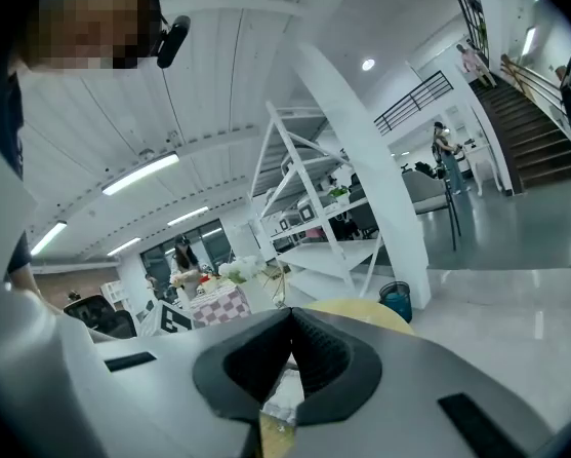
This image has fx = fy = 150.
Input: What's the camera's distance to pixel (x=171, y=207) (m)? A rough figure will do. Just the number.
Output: 3.7
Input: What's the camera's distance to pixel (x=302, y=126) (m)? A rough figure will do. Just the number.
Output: 1.3
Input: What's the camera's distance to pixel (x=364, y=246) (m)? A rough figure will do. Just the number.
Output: 1.3
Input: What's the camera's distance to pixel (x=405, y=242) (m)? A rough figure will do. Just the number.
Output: 1.0
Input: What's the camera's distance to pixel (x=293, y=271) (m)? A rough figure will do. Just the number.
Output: 3.0
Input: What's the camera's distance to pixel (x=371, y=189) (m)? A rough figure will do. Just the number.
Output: 1.1
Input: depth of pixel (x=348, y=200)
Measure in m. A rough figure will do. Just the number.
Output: 1.2
